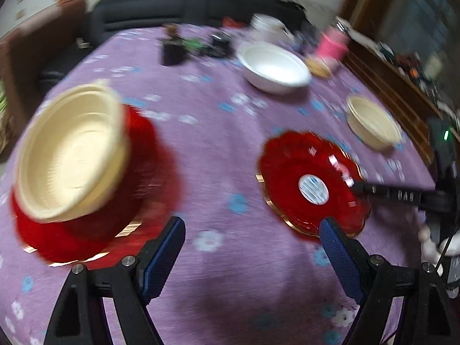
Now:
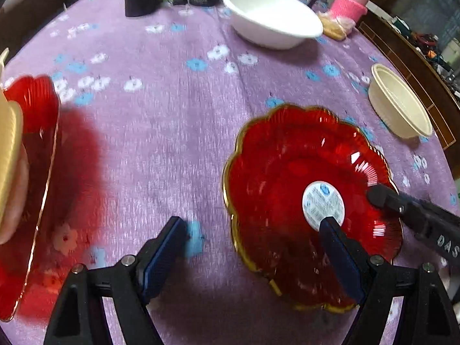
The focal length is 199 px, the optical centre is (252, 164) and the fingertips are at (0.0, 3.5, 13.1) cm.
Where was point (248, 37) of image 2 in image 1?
[257, 86]
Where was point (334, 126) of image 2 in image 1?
[319, 142]
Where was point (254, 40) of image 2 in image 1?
[262, 88]
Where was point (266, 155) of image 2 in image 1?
[277, 160]
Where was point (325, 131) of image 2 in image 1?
[311, 145]
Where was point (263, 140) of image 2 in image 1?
[275, 151]
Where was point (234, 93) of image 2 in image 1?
[254, 126]
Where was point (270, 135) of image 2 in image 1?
[278, 148]
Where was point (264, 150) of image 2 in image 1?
[276, 157]
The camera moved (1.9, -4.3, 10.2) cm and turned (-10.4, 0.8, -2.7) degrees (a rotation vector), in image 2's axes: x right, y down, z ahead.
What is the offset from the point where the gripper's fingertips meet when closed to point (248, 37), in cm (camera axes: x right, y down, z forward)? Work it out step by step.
Match in image 1: (257, 86)
Lens distortion: too large to triangulate
Depth ~ 22.2 cm
Right of the camera ~ -0.6 cm
Down from the camera ~ -16.7 cm
Offset = (right, down, depth) - fingertips = (-0.6, -16.7, 22.2) - (0.0, 3.5, 13.1) = (-0.6, -20.2, 9.1) cm
Between the fingers? no
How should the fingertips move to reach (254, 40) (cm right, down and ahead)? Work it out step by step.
Match in image 1: (262, 88)
Lens distortion: noticeable, but triangulation still works here
Without the rotation = (262, 88) rotated by (10.4, -0.8, 2.7) degrees = (265, 44)
Parallax in x = 265 - 254 = 11 px
Pixels from centre = 265 - 252 = 13 px
Depth = (focal length * move right - pixels from centre * move ahead) / parallax = (199 * 1.9 - 13 * 10.2) / 11 = (378.1 - 132.6) / 11 = 245.5 / 11 = 22.3 cm
Right of the camera ~ 0.2 cm
Down from the camera ~ -16.1 cm
Offset = (right, down, depth) - fingertips = (0.2, -16.1, 22.3) - (0.0, 3.5, 13.1) = (0.2, -19.6, 9.2) cm
Between the fingers? no
